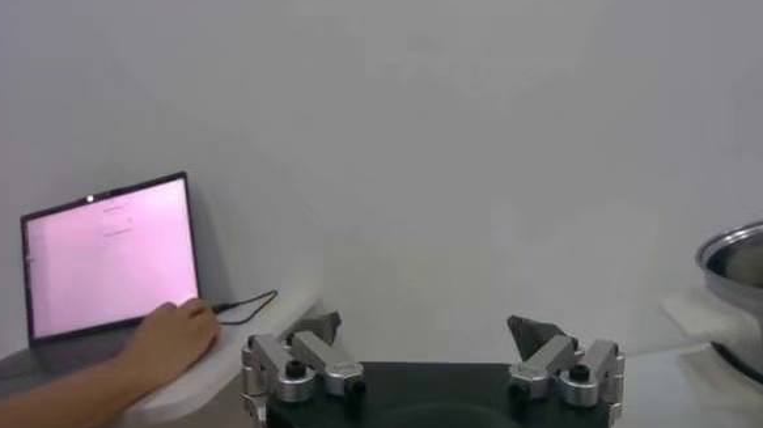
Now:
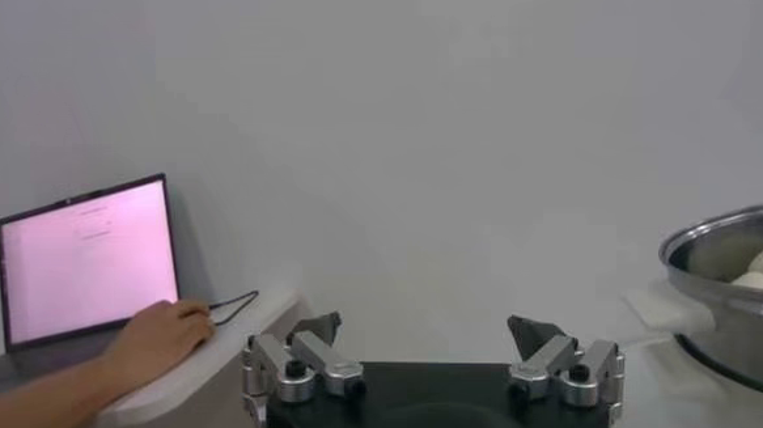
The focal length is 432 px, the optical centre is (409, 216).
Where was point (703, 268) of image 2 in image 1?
[742, 275]
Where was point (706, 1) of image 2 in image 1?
[740, 0]
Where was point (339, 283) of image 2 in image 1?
[358, 284]
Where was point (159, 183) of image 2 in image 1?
[180, 181]
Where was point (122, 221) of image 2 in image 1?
[143, 219]
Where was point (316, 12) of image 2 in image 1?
[339, 11]
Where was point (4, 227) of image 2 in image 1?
[29, 223]
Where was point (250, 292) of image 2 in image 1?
[269, 292]
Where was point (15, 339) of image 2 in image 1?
[38, 334]
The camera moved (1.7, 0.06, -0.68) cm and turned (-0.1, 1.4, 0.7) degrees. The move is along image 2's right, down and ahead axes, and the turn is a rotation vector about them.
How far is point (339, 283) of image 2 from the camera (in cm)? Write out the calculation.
Match in image 1: (358, 284)
Lens distortion: small
Without the rotation = (358, 284) rotated by (0.1, -1.4, -0.7) degrees = (348, 284)
Disparity in x = 348 - 339 = 9 px, too small to triangulate
Estimated depth ≈ 72.7 cm
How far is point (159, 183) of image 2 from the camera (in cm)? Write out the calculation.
Match in image 1: (180, 181)
Lens distortion: small
Without the rotation = (180, 181) rotated by (0.1, -1.4, -0.7) degrees = (166, 183)
Disparity in x = 166 - 159 = 7 px, too small to triangulate
Estimated depth ≈ 71.5 cm
